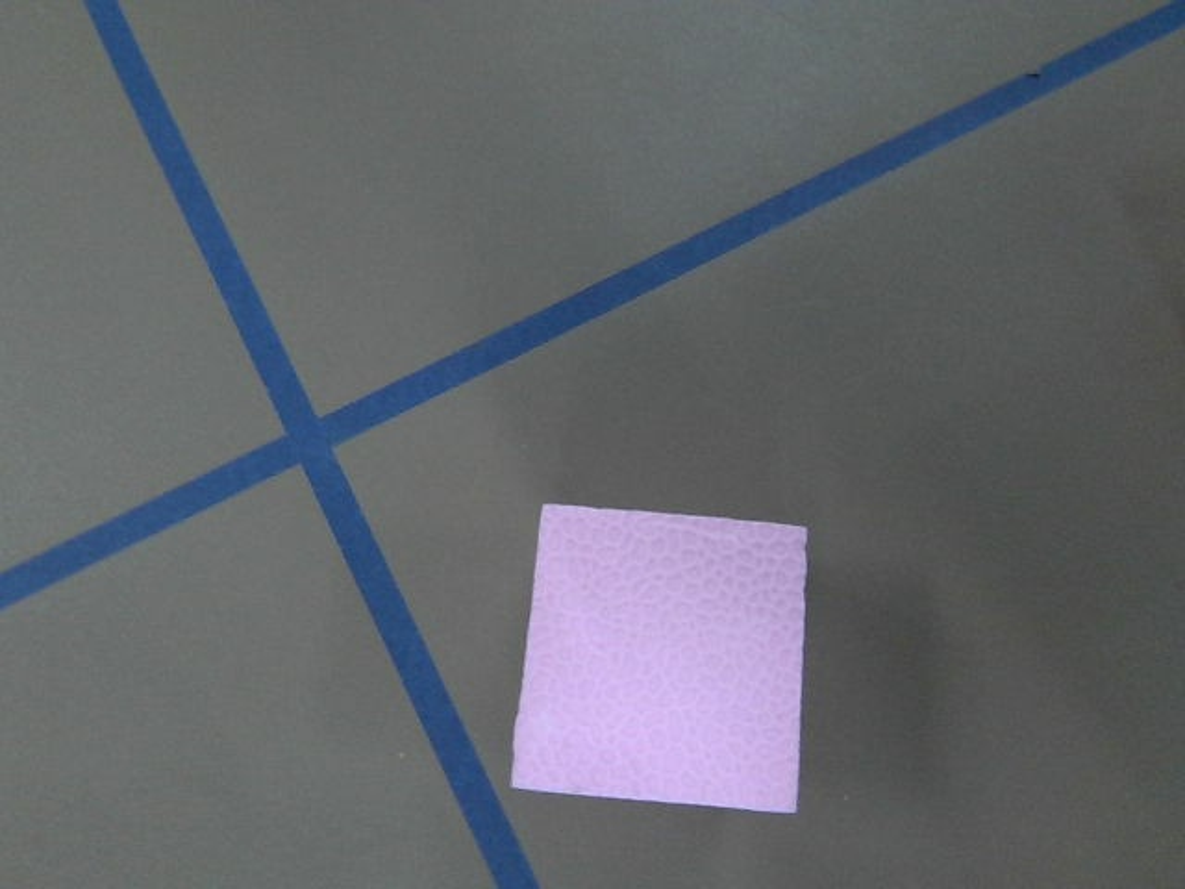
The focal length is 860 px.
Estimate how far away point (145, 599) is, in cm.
24.7
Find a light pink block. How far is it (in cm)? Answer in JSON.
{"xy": [663, 638], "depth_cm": 18.3}
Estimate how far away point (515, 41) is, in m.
0.29
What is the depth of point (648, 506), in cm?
25.7
